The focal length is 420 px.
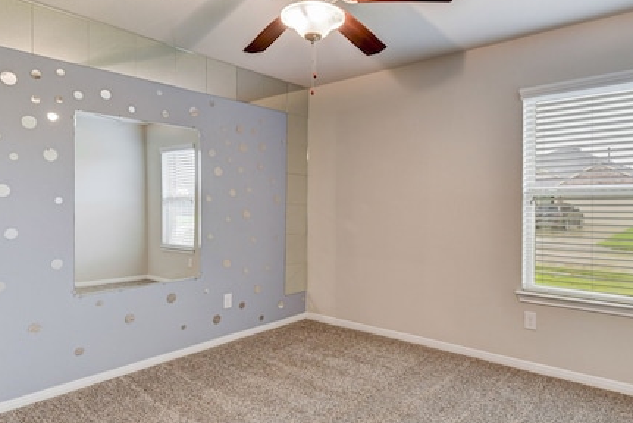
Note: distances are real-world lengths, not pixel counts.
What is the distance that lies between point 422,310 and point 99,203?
2674 mm

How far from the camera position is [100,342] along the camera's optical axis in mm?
3080

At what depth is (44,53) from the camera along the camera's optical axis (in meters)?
2.85

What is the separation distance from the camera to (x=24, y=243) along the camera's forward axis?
2746mm

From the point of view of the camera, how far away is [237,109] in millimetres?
3919

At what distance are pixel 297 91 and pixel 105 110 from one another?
1955mm

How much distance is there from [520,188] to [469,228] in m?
0.51

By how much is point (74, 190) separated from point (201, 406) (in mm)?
1643

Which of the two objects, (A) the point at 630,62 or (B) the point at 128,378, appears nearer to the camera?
(A) the point at 630,62

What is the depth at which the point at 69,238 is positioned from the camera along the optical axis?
294 centimetres

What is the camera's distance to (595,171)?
275 centimetres

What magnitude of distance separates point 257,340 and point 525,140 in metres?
2.81

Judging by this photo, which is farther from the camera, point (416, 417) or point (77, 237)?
point (77, 237)

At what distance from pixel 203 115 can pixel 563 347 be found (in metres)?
3.32

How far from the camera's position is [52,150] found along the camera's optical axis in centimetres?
287

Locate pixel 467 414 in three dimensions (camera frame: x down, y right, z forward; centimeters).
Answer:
(121, 90, 243)

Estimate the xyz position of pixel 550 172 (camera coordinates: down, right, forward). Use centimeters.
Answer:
(-28, 170, 297)

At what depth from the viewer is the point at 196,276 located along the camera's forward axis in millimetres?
3631

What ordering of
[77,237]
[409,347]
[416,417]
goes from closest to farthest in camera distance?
1. [416,417]
2. [77,237]
3. [409,347]

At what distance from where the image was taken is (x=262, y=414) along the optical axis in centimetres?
251

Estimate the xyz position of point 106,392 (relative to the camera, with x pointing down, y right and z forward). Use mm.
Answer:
(1189, -1359, 2865)

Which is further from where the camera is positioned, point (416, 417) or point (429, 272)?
point (429, 272)

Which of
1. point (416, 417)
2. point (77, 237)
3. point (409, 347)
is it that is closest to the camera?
point (416, 417)
